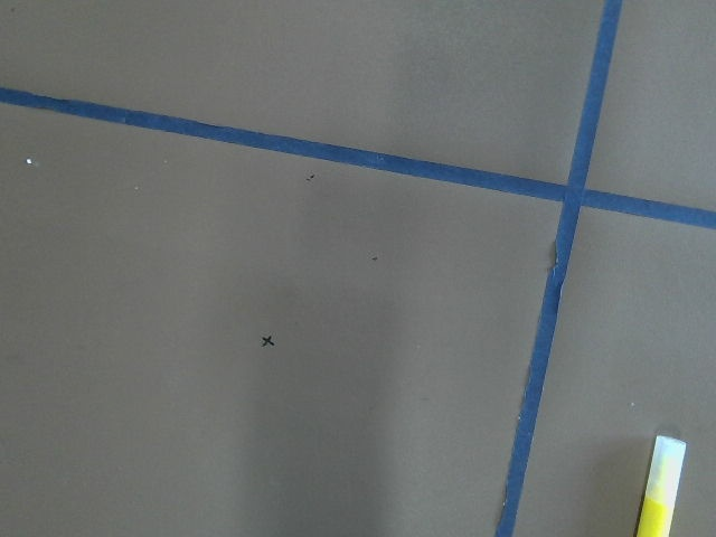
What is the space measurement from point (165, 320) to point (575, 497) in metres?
0.277

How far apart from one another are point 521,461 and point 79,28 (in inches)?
15.58

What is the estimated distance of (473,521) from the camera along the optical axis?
316mm

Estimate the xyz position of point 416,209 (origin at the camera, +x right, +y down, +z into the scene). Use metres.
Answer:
(0.035, -0.035, 0.319)

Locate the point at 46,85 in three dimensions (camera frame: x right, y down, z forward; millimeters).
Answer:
(-208, -121, 343)

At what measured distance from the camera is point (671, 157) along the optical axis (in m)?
0.305

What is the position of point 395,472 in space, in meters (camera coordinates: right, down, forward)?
(0.022, 0.128, 0.320)

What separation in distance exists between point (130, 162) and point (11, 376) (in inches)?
6.46

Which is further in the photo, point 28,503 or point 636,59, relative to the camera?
point 28,503

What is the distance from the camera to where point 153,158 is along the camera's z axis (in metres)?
0.335

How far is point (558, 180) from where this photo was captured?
1.019 feet

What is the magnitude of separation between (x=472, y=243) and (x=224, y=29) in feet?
0.683

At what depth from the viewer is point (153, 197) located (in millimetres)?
335

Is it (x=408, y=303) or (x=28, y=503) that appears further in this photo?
(x=28, y=503)

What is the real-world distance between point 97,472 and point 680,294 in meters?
0.381

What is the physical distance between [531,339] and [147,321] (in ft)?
0.798

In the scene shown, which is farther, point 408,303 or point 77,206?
point 77,206

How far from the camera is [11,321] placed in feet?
1.131

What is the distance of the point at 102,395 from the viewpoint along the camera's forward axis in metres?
0.339

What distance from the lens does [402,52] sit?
32.0 cm

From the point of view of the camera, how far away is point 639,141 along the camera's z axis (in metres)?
0.306
